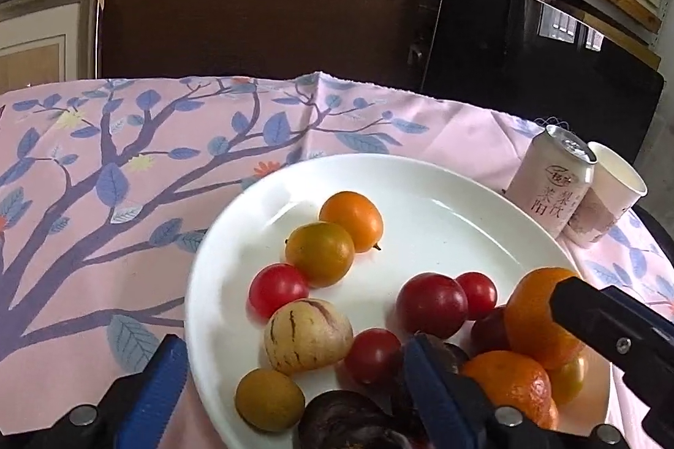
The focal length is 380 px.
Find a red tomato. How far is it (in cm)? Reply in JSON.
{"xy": [277, 286], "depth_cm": 18.6}
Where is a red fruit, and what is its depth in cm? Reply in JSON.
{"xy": [431, 302], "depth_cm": 18.0}
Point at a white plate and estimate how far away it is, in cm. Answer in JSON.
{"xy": [451, 225], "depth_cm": 26.4}
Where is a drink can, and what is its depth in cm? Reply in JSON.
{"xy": [553, 178], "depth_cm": 24.3}
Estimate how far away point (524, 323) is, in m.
0.139
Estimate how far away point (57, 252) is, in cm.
21.5
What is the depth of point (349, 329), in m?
0.167
